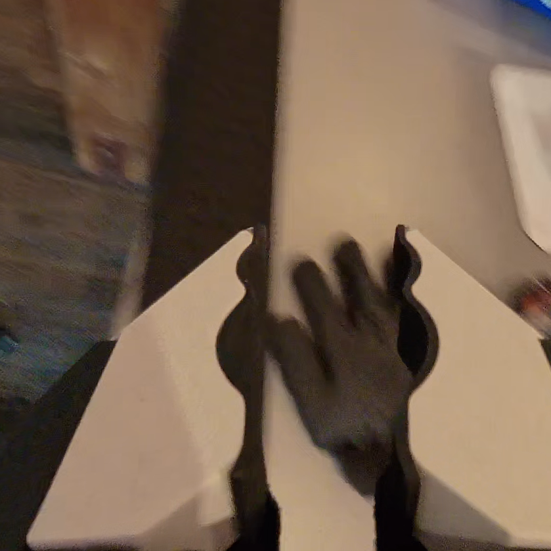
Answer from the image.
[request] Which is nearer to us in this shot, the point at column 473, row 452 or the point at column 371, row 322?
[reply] The point at column 473, row 452 sits closer.
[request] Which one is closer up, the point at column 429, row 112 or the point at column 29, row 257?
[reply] Looks like the point at column 429, row 112.
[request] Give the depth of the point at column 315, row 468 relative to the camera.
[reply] Approximately 15.9 inches.
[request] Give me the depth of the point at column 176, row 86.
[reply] Somewhere near 17.8 inches.
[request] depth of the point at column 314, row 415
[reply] Maybe 15.5 inches.
